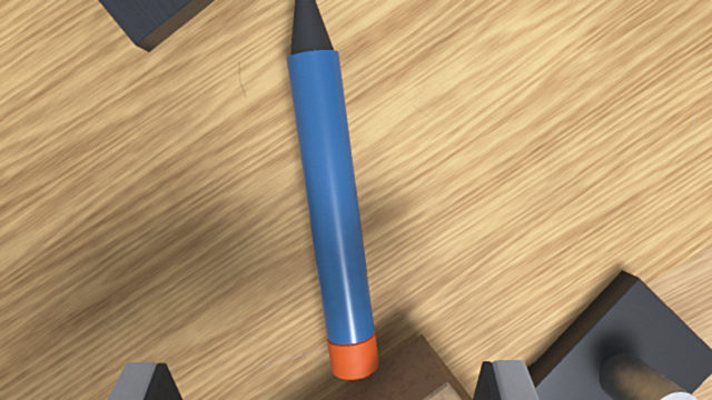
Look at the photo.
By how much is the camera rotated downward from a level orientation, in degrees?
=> 81°
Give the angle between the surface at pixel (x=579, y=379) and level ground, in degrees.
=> 0°
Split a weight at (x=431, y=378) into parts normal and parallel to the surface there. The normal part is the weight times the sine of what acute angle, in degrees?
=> 0°
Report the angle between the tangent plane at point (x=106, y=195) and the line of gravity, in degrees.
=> 90°
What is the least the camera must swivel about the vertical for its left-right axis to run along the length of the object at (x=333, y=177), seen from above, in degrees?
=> 83°
